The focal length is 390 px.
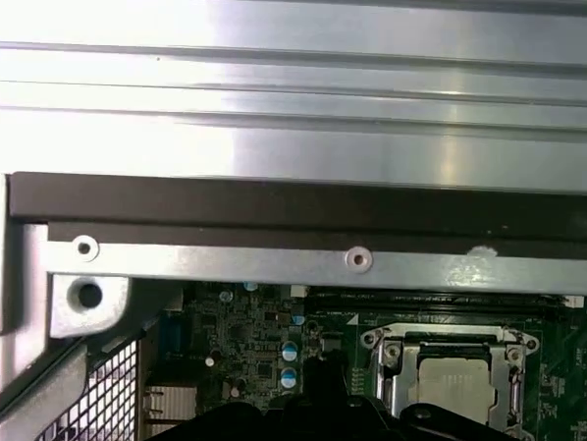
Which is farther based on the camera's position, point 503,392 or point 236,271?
point 503,392

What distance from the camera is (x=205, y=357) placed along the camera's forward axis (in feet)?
0.73

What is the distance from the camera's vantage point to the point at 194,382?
0.20m

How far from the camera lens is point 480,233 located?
7.0 cm

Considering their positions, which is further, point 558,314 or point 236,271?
point 558,314

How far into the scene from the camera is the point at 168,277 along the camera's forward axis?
7.2cm

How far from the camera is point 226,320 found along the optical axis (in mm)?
223

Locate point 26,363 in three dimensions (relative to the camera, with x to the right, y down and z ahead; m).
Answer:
(-0.051, 0.027, 0.073)

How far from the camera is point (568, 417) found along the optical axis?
0.22 m

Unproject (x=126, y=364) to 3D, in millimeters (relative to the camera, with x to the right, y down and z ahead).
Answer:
(-75, 65, 174)

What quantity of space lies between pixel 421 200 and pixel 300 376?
0.18 m

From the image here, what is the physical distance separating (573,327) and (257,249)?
9.26 inches

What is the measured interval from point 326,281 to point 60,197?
0.05 metres

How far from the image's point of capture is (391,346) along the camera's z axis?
21.8 centimetres

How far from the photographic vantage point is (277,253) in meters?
0.07

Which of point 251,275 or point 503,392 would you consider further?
point 503,392

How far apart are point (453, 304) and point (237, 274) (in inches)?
7.29

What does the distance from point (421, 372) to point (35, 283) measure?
20.0 cm

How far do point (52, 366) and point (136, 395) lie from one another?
0.11 m

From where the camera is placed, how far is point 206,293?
22.3cm

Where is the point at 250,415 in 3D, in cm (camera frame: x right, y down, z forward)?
(-1.2, 5.3, 10.4)
